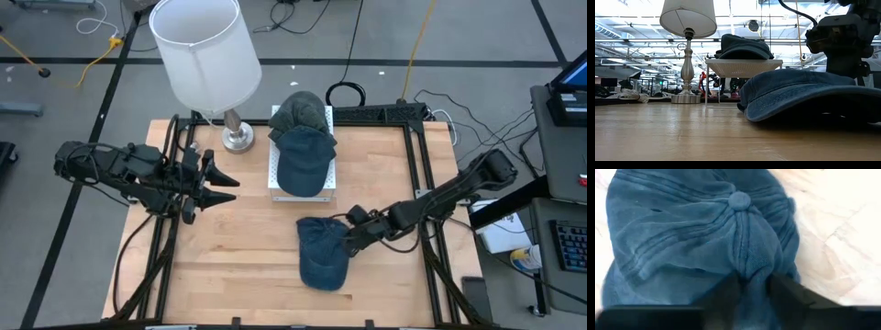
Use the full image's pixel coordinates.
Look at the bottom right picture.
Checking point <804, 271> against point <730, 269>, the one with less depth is point <730, 269>.
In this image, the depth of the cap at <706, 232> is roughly 4.4 in.
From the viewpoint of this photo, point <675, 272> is 4.3 in away.
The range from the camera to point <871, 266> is 4.7 in.
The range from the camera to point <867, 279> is 4.7 in.
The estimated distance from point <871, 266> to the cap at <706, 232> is 5.5 in.
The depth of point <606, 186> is 9.2 in.
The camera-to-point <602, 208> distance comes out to 9.3 in.
